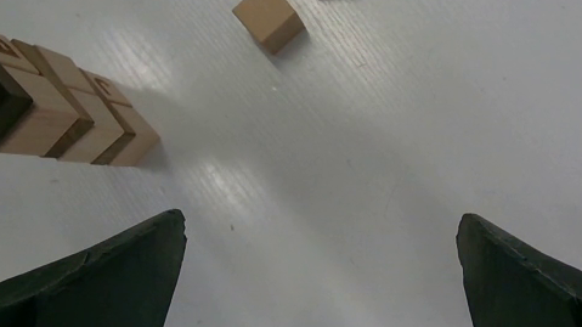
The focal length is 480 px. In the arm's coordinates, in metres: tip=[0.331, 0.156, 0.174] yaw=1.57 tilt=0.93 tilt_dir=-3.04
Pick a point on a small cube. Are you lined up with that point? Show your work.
Small cube: pixel (273, 23)
Where the gripper would land if lowered vertically: (363, 204)
Error right in the picture ≈ -0.053 m
Error up in the picture ≈ 0.111 m
Picture right, in the arm's axes = (cos(yaw), sin(yaw)) = (cos(1.57), sin(1.57)) = (0.001, 1.000)
Picture up, in the arm's axes = (-sin(yaw), cos(yaw)) = (-1.000, 0.001)
Move = error right · picture right + error up · picture up = -0.053 · (0.001, 1.000) + 0.111 · (-1.000, 0.001) = (-0.111, -0.053) m
Target = tip + move = (0.331, 0.156) + (-0.111, -0.053) = (0.220, 0.103) m
Length of the move = √((-0.111)² + (-0.053)²) = 0.123 m
Lined up (within 0.02 m)? 0.123 ≥ 0.02, so no
